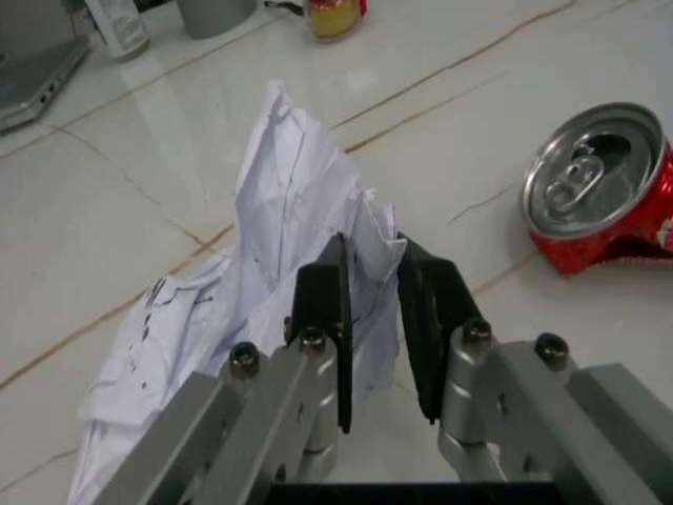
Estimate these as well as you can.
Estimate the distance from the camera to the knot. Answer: Not in frame.
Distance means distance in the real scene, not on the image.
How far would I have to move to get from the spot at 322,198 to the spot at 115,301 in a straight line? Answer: Approx. 16.0cm.
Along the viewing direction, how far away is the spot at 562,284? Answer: Approx. 15.8cm.
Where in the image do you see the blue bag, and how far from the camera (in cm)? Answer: Not in frame.
